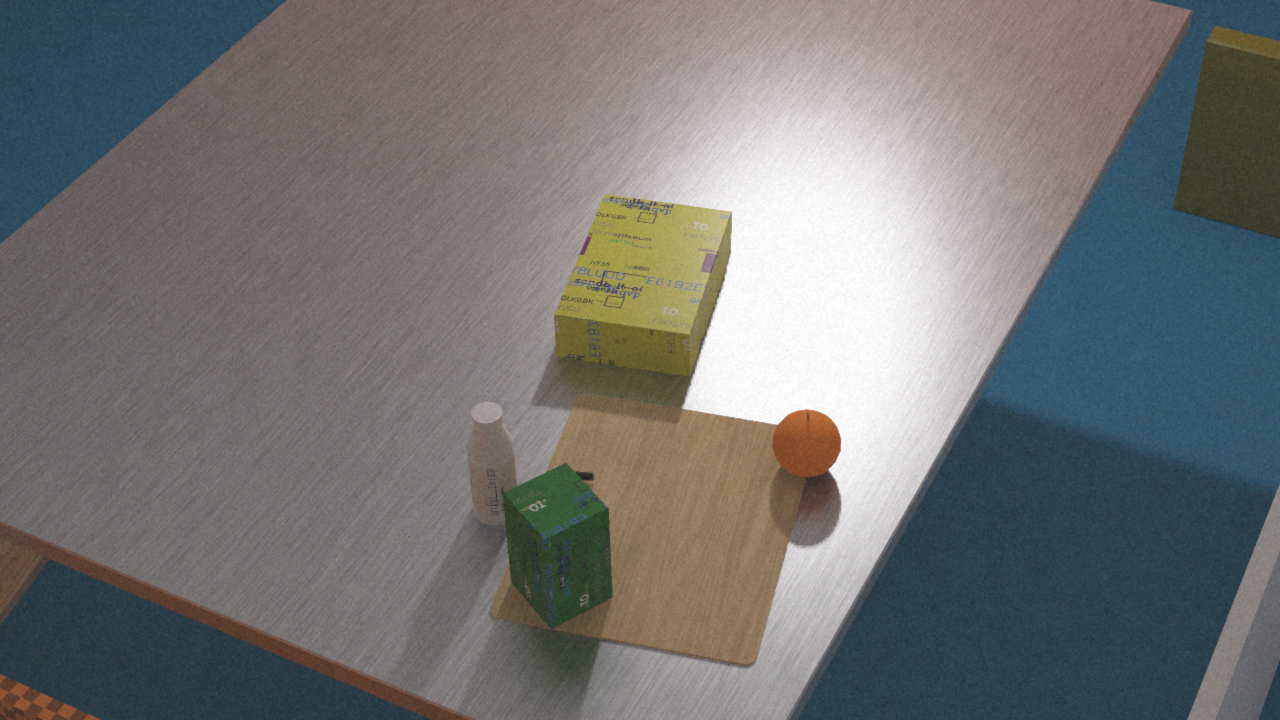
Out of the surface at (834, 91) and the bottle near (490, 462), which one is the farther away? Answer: surface at (834, 91)
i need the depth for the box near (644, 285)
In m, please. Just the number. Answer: 2.19
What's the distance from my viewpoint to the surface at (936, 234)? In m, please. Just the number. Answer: 2.34
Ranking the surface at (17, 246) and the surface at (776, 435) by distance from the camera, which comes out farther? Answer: surface at (17, 246)
